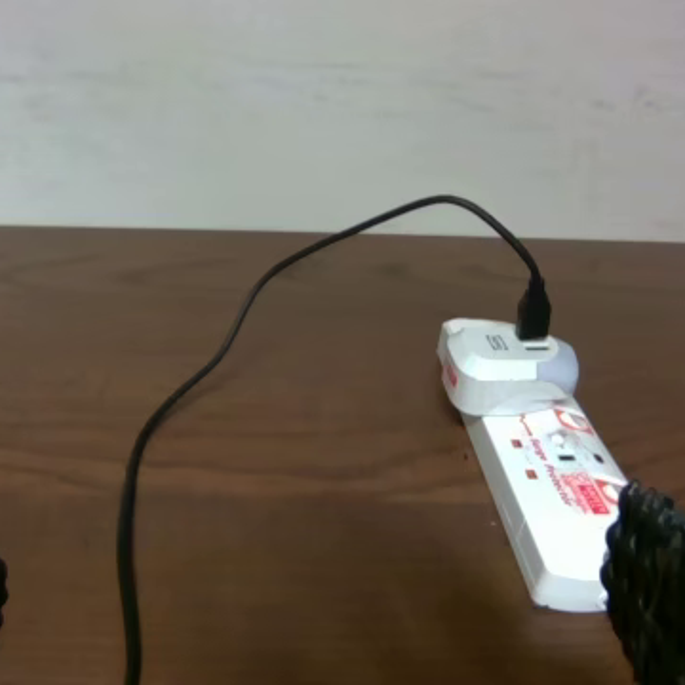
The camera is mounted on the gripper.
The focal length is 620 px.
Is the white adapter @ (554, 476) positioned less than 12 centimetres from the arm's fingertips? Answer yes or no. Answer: no
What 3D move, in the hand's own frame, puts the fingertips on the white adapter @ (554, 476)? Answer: right 12.7 centimetres / down 11.6 centimetres / forward 17.6 centimetres
